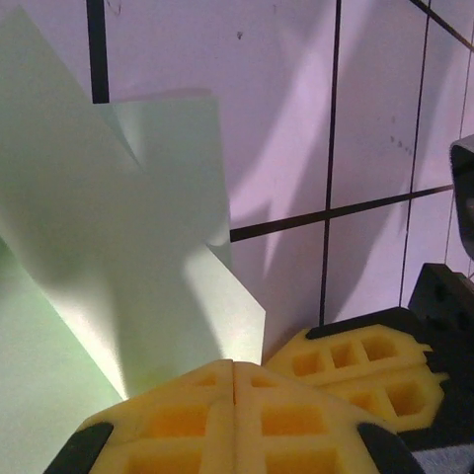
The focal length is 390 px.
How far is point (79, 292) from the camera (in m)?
0.080
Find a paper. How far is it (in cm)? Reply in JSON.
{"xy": [153, 306], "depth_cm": 9.6}
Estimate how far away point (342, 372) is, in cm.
12.3
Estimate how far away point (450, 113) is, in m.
0.267
